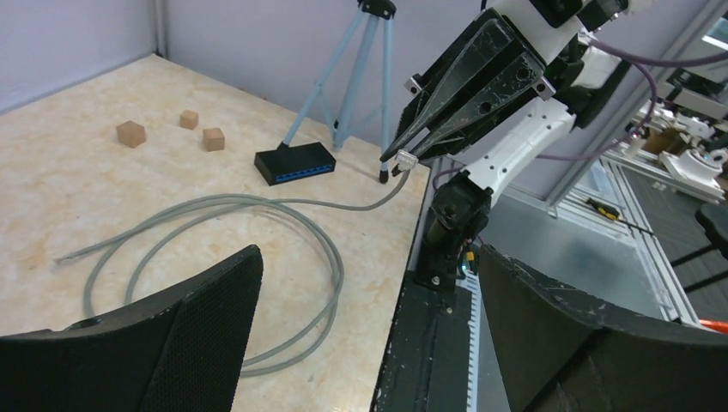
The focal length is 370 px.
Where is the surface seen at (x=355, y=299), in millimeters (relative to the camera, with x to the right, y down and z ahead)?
(-21, 136, 545)

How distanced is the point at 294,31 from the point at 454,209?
1.828 feet

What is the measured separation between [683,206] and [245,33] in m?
3.282

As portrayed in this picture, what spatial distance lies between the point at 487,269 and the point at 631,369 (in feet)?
0.243

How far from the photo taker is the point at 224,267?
0.116 metres

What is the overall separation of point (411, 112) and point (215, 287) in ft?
0.801

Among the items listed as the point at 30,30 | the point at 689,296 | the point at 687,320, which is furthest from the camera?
the point at 689,296

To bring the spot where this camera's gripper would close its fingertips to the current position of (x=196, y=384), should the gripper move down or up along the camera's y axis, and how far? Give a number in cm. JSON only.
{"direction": "down", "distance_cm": 2.5}

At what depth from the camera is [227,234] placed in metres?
0.559

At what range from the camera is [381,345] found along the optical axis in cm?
50.3

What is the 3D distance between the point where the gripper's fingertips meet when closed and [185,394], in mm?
80

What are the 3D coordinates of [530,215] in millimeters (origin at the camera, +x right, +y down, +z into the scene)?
(363, 20, 838)

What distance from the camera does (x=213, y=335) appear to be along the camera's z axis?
0.331 ft

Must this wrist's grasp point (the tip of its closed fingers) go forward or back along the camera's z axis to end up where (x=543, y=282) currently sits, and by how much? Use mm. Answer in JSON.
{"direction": "back", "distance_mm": 46}

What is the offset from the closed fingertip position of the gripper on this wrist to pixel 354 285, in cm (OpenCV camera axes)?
(-2.3, 10.0, 41.2)

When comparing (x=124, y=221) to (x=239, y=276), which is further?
(x=124, y=221)

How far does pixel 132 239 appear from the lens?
0.508m

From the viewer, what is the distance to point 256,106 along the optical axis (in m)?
0.833

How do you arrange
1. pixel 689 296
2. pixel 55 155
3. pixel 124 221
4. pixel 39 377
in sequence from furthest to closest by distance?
1. pixel 689 296
2. pixel 55 155
3. pixel 124 221
4. pixel 39 377

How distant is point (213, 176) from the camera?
63.9cm

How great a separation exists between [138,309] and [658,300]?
0.940 m

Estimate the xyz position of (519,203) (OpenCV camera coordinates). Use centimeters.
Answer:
(34.7, -0.6, 85.8)

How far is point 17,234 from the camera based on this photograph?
46.5 cm

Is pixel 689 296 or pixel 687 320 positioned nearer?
pixel 687 320

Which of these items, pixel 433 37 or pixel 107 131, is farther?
pixel 433 37

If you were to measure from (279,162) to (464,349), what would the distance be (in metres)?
0.442

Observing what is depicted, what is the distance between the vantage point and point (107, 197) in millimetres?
544
